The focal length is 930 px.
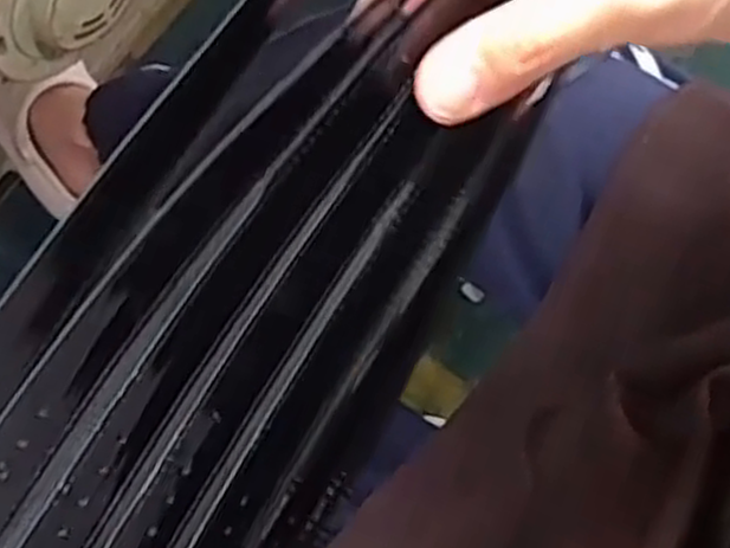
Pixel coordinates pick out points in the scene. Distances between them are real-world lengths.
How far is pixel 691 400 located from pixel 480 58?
0.943 feet

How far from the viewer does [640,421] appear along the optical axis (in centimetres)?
46.2

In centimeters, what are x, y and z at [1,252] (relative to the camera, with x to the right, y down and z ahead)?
(-42.4, -2.5, 107.8)

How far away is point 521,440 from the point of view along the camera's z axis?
53.9cm

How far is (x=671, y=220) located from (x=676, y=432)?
11.7 centimetres

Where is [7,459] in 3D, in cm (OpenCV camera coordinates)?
(-7.9, 4.1, 20.7)

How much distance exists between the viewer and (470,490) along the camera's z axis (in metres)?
0.53

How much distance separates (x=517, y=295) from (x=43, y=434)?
1.238 ft

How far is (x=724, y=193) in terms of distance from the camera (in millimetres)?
497

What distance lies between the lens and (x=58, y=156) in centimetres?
79.3

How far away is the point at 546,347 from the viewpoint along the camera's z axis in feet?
1.78

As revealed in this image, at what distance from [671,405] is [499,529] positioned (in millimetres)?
124

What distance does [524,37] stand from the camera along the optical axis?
216 mm

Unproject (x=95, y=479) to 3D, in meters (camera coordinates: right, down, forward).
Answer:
(-0.062, 0.047, 0.216)

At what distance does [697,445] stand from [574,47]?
286 millimetres

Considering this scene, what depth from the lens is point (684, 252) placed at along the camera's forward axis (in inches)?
19.70

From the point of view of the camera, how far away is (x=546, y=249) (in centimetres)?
53.6
